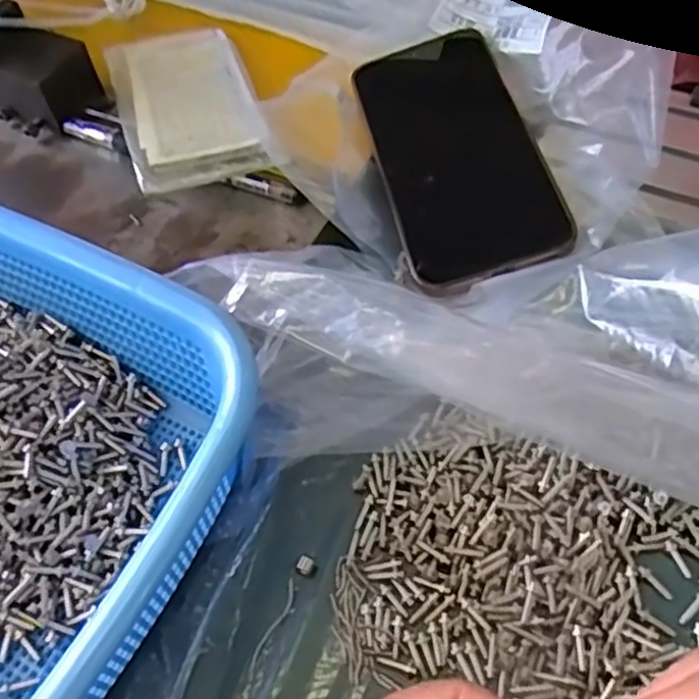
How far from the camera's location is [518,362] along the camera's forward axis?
0.31 meters

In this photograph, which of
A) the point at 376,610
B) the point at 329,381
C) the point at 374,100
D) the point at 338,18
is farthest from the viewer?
the point at 338,18

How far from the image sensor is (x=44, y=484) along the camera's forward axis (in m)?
0.29

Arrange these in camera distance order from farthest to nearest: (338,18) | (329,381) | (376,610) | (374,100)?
(338,18)
(374,100)
(329,381)
(376,610)

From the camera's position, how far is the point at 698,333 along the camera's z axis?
262 mm

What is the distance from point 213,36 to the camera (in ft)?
1.46

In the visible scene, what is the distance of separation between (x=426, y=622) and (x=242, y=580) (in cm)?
7.2

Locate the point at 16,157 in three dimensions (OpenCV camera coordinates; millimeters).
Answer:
(-188, -109, 412)

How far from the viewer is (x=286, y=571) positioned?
28.7 centimetres

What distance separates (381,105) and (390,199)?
6.6 cm

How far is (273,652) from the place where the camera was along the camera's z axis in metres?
0.28

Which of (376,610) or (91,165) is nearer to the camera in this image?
(376,610)

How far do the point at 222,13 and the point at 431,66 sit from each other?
0.482 feet

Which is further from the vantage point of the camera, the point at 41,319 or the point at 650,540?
the point at 41,319

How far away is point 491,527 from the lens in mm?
286

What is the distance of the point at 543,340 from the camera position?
306 millimetres

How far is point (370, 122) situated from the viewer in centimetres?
39.2

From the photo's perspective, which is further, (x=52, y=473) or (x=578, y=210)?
(x=578, y=210)

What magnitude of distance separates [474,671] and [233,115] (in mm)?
291

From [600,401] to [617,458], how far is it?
2.4cm

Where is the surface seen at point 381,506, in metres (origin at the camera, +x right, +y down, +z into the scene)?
(0.013, 0.065, 0.300)

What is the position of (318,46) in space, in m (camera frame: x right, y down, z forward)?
(-0.018, -0.179, 0.432)

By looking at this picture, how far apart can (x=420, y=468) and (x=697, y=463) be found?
0.362ft
